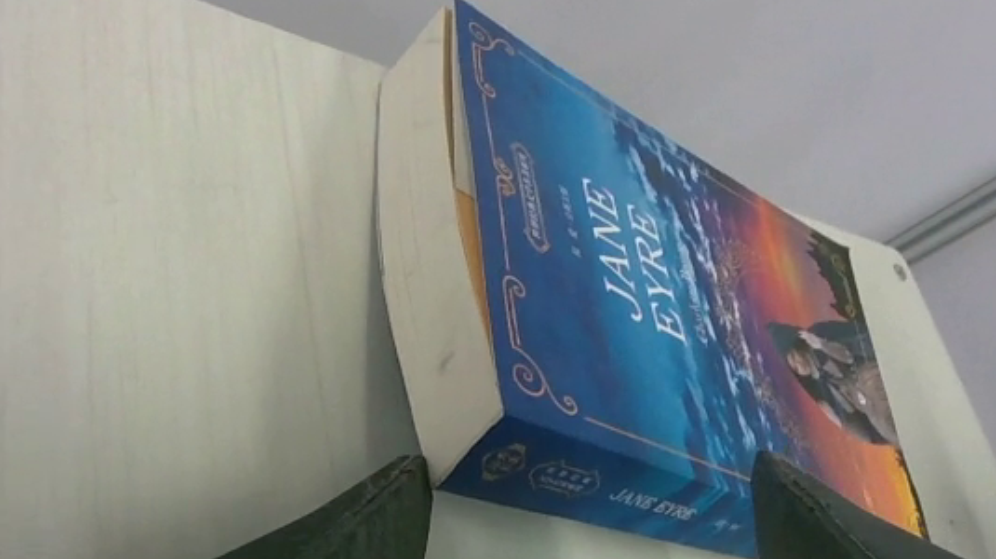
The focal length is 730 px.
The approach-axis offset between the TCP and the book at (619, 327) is 0.049 metres.
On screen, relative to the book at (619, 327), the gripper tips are lower.
